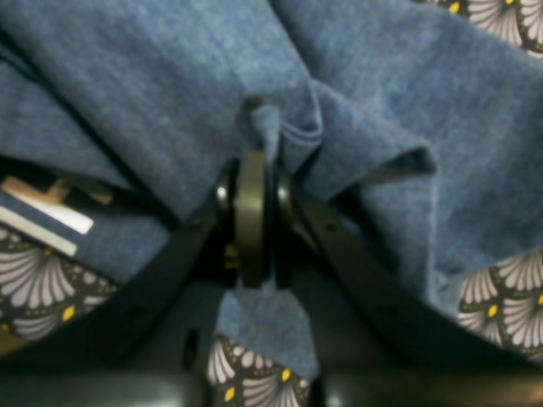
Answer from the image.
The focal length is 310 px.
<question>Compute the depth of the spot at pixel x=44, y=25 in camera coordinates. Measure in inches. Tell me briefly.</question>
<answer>The camera is 3.6 inches from the spot at pixel x=44, y=25.</answer>
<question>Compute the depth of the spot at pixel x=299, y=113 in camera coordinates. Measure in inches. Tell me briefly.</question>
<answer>The camera is 4.2 inches from the spot at pixel x=299, y=113.</answer>
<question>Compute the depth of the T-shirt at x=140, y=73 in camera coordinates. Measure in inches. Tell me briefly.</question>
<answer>The camera is 3.9 inches from the T-shirt at x=140, y=73.</answer>
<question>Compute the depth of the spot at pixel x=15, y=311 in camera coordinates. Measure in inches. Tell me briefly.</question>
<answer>The camera is 4.7 inches from the spot at pixel x=15, y=311.</answer>
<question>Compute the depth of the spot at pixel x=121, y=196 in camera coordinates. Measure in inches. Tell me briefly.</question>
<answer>The camera is 5.0 inches from the spot at pixel x=121, y=196.</answer>
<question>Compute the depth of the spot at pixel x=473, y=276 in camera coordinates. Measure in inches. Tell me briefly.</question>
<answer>The camera is 5.8 inches from the spot at pixel x=473, y=276.</answer>
